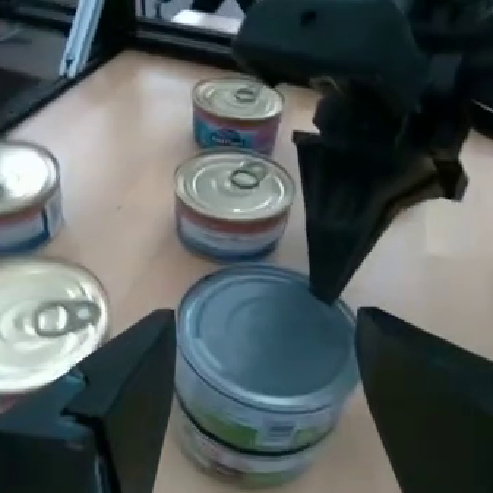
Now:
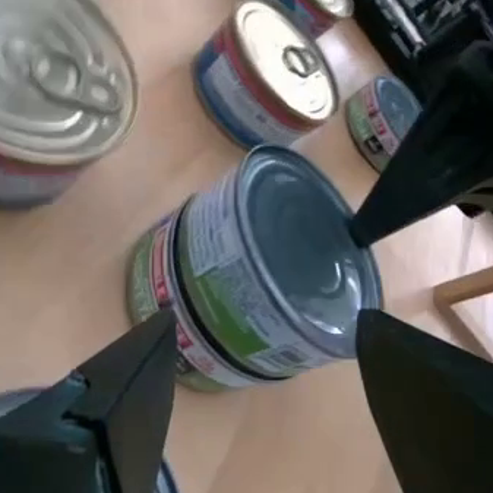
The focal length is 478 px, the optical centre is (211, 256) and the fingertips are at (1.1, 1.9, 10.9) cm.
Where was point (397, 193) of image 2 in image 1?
[321, 248]
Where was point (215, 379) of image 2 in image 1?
[263, 471]
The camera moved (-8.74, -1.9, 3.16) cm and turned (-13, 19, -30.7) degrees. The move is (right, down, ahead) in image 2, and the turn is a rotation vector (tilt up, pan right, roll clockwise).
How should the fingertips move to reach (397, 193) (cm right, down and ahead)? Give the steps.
Match in image 1: (321, 248)
Lens distortion: small
Corrected for the turn = (321, 248) rotated by (13, -19, 30.7) degrees = (185, 159)
Disparity in x = 185 - 397 = -212 px
Pixels from centre = 185 - 211 = -26 px
Depth = (focal length * move right - pixels from centre * move ahead) / disparity = (478 * (-8.74) - (-26) * 3.16) / (-212) = (-4177.72 - (-82.16)) / (-212) = -4095.56 / (-212) = 19.3 cm
Right of the camera = (x - centre x) * depth / focal length = (397 - 211) * 19.3 / 478 = 7.5 cm
Down from the camera = (y - centre y) * depth / focal length = (193 - 256) * 19.3 / 478 = -2.5 cm
Offset = (right, down, depth) - fingertips = (7.5, -2.5, 19.3) - (1.1, 1.9, 10.9) = (6.4, -4.4, 8.4) cm
Would the fingertips close on that exact spot? no
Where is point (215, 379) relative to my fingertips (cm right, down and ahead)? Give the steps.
Match in image 1: (263, 471)
Lens distortion: small
Corrected for the turn = (263, 471) rotated by (13, -19, 30.7) degrees = (23, 317)
Disparity in x = 23 - 215 = -192 px
Pixels from centre = 23 - 211 = -188 px
Depth = (focal length * move right - pixels from centre * move ahead) / disparity = (478 * (-8.74) - (-188) * 3.16) / (-192) = (-4177.72 - (-594.08)) / (-192) = -3583.64 / (-192) = 18.7 cm
Right of the camera = (x - centre x) * depth / focal length = (215 - 211) * 18.7 / 478 = 0.2 cm
Down from the camera = (y - centre y) * depth / focal length = (379 - 256) * 18.7 / 478 = 4.8 cm
Offset = (right, down, depth) - fingertips = (0.2, 4.8, 18.7) - (1.1, 1.9, 10.9) = (-0.9, 2.9, 7.8) cm
Would the fingertips close on that exact spot? no
